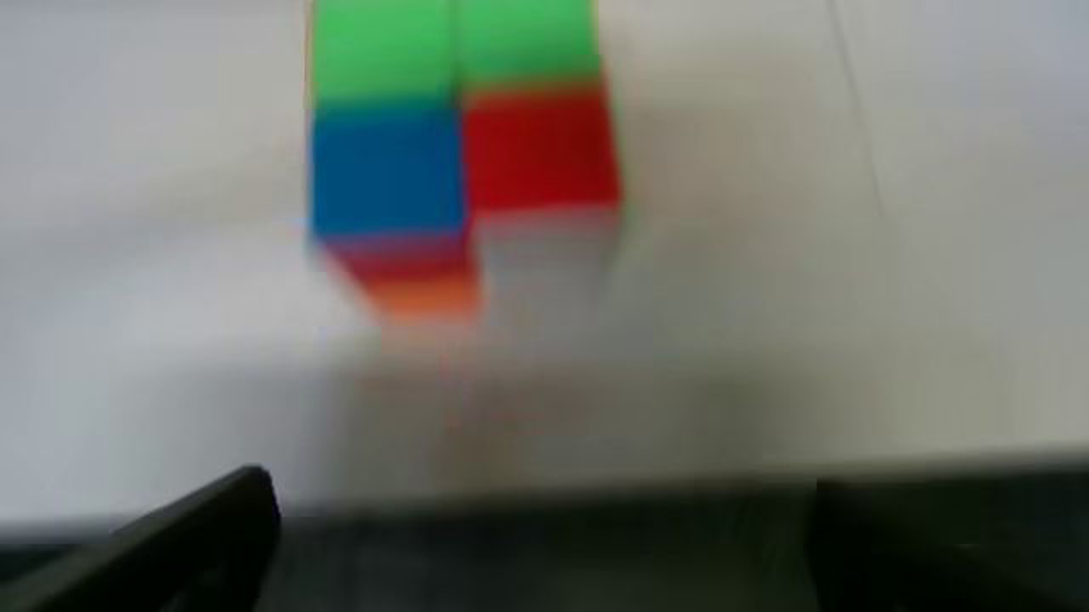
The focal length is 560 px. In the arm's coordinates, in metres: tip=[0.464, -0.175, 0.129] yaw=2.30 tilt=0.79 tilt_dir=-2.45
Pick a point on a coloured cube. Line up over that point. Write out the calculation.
Coloured cube: at (446, 162)
Where the gripper would land: (537, 482)
Gap right in the image ≈ -0.019 m
Gap up in the image ≈ 0.052 m
Image right, in the arm's axes = (cos(yaw), sin(yaw)) = (cos(2.30), sin(2.30)) = (-0.666, 0.746)
Image up, in the arm's axes = (-sin(yaw), cos(yaw)) = (-0.746, -0.666)
Move = gap right × image right + gap up × image up = -0.019 × (-0.666, 0.746) + 0.052 × (-0.746, -0.666) = (-0.026, -0.049) m
New position = tip + move = (0.464, -0.175) + (-0.026, -0.049) = (0.438, -0.224) m
Distance to move = √((-0.026)² + (-0.049)²) = 0.055 m
Lined up already (within 0.02 m)? 0.055 ≥ 0.02, so no
